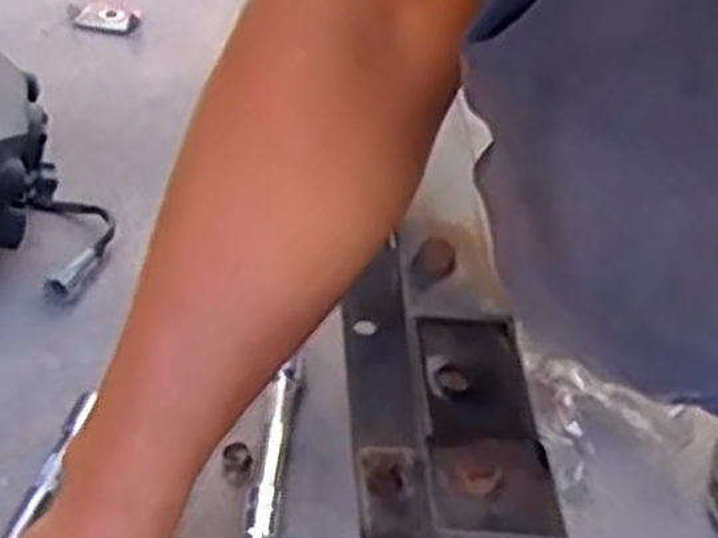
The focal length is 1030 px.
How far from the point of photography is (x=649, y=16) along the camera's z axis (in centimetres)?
21.9

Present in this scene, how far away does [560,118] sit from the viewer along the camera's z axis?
0.228 meters

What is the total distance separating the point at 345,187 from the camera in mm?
381

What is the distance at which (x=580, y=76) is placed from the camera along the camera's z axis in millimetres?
226

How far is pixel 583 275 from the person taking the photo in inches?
9.32

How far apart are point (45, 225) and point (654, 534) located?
40.6 centimetres

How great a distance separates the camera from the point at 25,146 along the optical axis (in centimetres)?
60.2

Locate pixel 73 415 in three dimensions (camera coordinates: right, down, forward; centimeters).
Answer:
(-15.2, 7.8, 53.2)

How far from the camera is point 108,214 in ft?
2.226

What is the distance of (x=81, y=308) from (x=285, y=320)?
0.271 meters

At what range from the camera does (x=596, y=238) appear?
229mm

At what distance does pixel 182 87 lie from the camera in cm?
81.0

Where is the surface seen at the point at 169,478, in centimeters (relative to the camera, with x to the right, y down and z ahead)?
(-7.2, 8.0, 38.3)

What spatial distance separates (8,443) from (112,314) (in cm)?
11.9

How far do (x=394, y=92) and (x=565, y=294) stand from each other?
0.490ft

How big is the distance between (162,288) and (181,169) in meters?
0.047

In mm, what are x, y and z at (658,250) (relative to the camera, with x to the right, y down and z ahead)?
(59, -4, 224)
